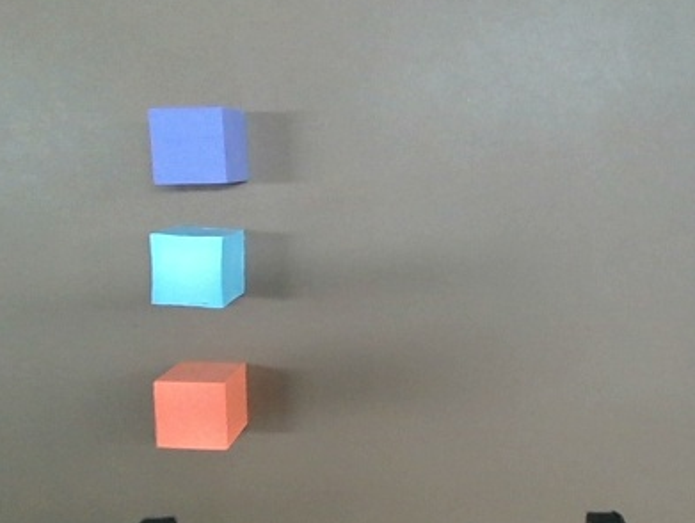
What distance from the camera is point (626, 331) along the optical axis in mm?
590

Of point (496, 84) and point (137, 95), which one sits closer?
point (496, 84)

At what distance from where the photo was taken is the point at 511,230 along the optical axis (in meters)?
0.591

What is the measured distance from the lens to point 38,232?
0.659m

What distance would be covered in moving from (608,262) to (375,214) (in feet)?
0.686

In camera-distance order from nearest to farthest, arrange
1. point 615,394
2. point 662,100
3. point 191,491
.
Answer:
point 662,100 → point 615,394 → point 191,491

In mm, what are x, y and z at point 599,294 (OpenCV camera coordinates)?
(224, 29, 588)

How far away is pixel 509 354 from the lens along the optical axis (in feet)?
2.002

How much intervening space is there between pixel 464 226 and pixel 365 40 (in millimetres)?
179

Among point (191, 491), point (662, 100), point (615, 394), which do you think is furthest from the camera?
point (191, 491)

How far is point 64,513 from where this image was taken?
2.316 feet

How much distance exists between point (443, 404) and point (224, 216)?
0.857ft

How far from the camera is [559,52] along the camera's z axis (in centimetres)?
56.1

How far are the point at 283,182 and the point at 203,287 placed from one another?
11.8 centimetres

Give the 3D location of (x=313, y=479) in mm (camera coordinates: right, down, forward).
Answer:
(-31, 208, 660)

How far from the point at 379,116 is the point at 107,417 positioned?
0.383 m

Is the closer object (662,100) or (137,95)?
(662,100)

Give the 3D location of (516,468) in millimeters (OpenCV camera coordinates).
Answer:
(158, 194, 627)

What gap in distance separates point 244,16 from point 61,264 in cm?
27.9

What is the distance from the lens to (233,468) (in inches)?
26.39

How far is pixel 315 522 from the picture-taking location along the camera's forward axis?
0.667 meters

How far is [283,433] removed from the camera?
656 millimetres
